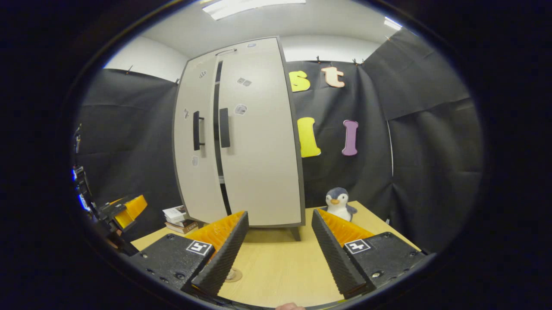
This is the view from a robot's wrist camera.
Pixel (225, 224) from the plush penguin at (340, 202), distance? Roughly 50.3 cm.
Pixel (242, 136) from pixel (392, 176), distance? Roughly 117.9 cm.
Pixel (345, 153) from pixel (231, 162), distance? Roughly 80.8 cm.
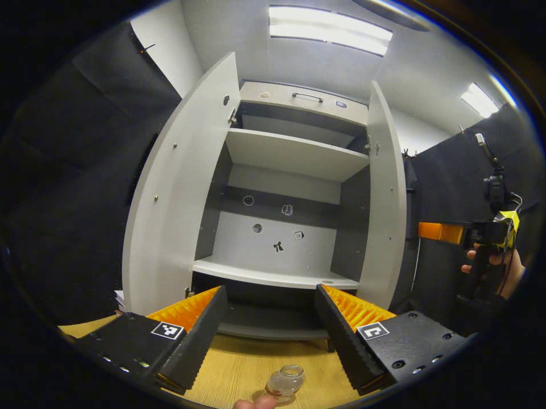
The cabinet at (282, 226) from pixel (306, 328), distance? Roughly 44.5 cm.
Pixel (282, 331) from pixel (302, 230), distance? Roughly 43.9 cm.
Pixel (249, 335) from pixel (198, 96), distance? Roughly 67.2 cm.
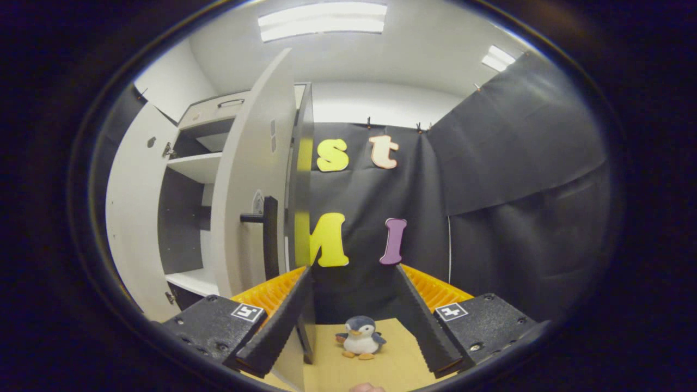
Pixel (331, 85) from pixel (334, 274), distance? Roughly 154.0 cm.
Pixel (242, 173) from pixel (262, 219), distance? Roughly 5.5 cm.
Pixel (381, 178) from pixel (426, 125), distance? Roughly 67.6 cm.
